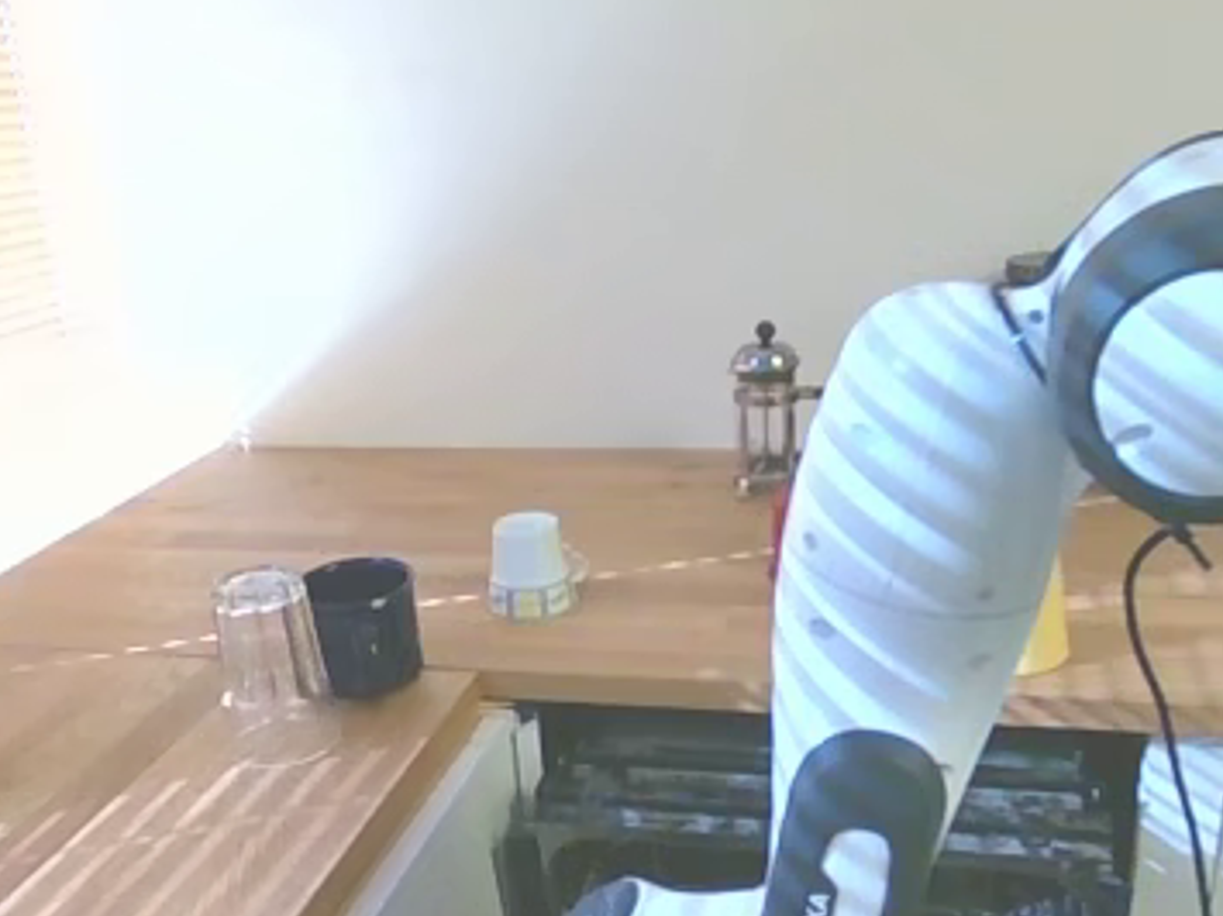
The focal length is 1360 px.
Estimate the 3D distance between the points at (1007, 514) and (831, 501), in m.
0.07
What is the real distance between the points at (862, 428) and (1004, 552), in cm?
7.7
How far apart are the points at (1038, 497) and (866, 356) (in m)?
0.09
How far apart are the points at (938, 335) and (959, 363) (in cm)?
1.5
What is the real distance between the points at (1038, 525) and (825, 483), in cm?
9.0
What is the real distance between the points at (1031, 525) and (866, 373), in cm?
9.2
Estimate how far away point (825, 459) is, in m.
0.60
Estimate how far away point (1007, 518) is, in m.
0.55
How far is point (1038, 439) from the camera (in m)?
0.55
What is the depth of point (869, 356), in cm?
57.1
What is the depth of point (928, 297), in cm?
55.7
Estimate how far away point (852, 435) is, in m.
0.57
